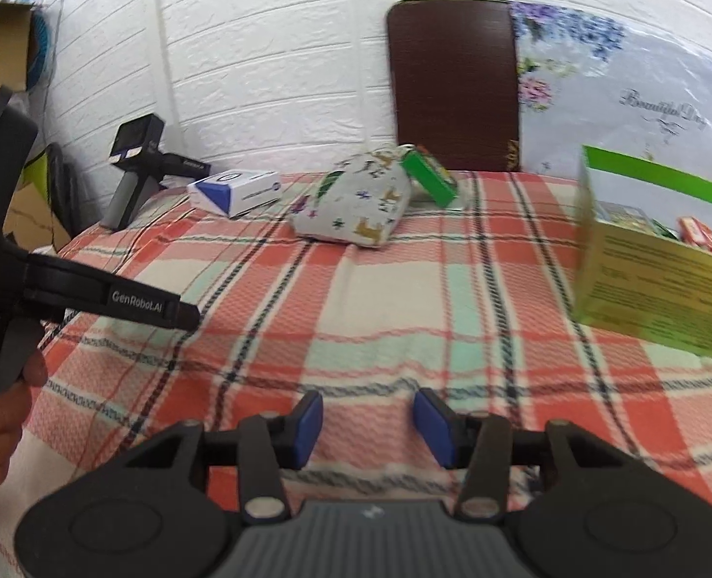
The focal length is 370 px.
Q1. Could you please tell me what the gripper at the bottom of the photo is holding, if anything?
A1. The gripper isn't holding anything; its jaws are open and empty.

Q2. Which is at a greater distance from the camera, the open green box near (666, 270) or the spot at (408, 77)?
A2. The spot at (408, 77)

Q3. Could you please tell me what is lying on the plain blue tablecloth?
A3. The cloth is actually plaid, mainly red and cream, with a patterned cloth item, boxes and other things on it.

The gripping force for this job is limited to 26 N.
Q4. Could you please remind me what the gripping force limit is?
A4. 26 N

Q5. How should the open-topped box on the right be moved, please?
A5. Keep it upright so nothing spills.

